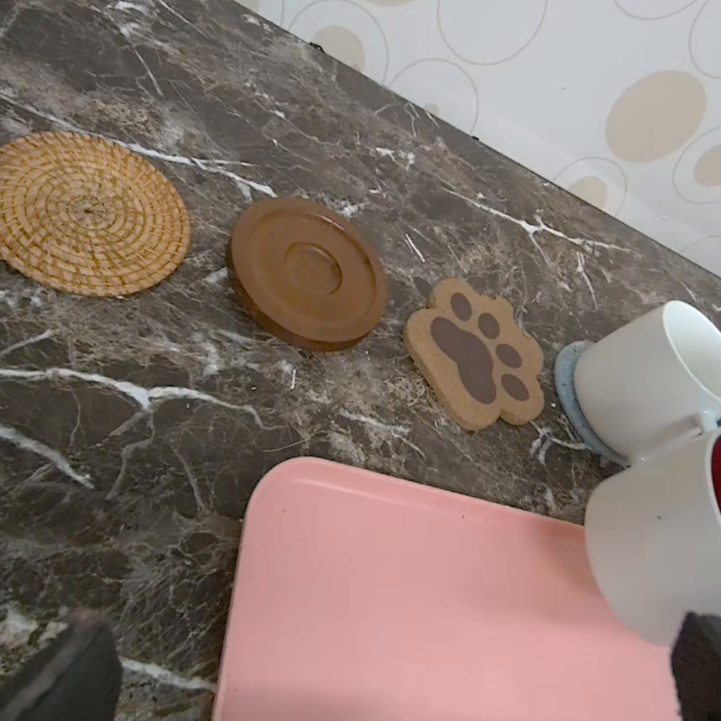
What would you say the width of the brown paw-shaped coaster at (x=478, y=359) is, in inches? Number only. 4.4
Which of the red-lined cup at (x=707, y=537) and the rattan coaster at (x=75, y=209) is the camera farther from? rattan coaster
